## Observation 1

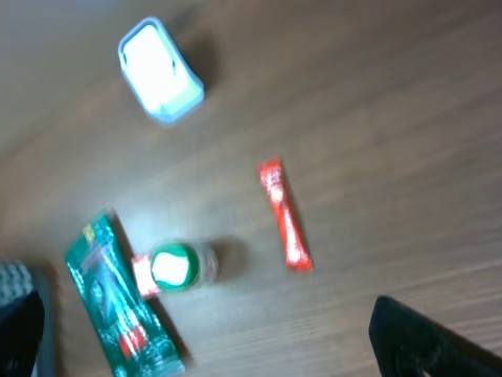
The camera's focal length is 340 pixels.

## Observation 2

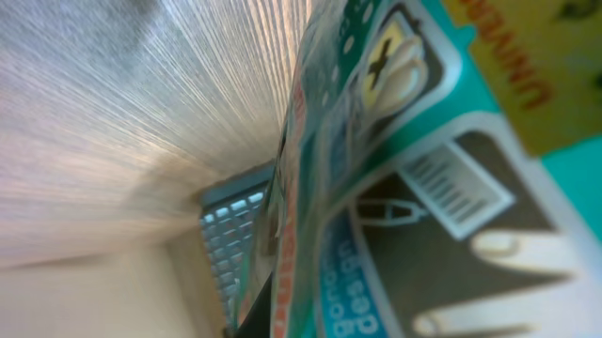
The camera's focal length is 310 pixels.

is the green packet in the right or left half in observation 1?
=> Left
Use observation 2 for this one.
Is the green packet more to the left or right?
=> Right
